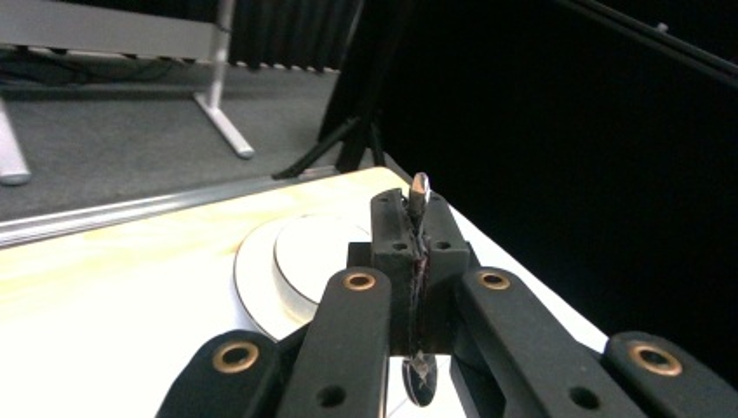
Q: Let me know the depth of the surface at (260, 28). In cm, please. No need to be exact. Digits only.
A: 216
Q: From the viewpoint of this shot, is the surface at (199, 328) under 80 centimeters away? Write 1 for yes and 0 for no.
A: 1
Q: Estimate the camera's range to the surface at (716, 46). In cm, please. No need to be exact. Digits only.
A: 111
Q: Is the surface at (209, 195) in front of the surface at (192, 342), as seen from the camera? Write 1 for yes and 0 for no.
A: 0
